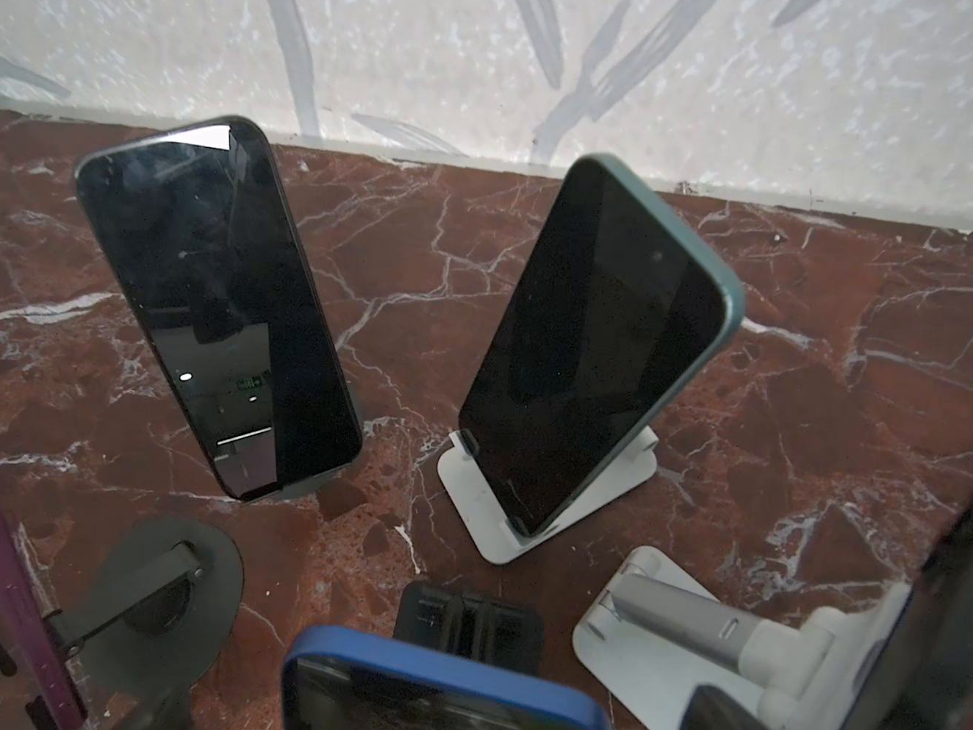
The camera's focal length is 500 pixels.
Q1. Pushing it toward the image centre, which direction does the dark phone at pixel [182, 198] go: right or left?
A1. right

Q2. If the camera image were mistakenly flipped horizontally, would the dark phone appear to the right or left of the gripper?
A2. right

